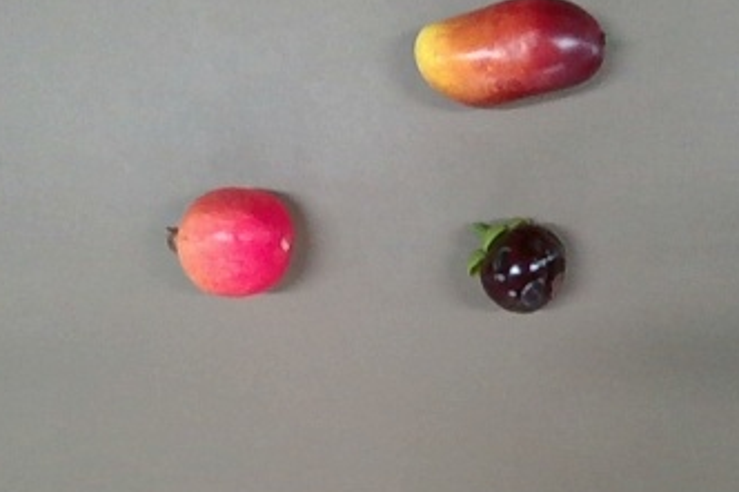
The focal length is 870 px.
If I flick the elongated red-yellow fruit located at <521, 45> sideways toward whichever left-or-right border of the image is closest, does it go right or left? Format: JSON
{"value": "right"}
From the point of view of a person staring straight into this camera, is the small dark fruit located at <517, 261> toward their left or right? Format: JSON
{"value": "left"}
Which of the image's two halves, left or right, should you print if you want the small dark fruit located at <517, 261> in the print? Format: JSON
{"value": "right"}
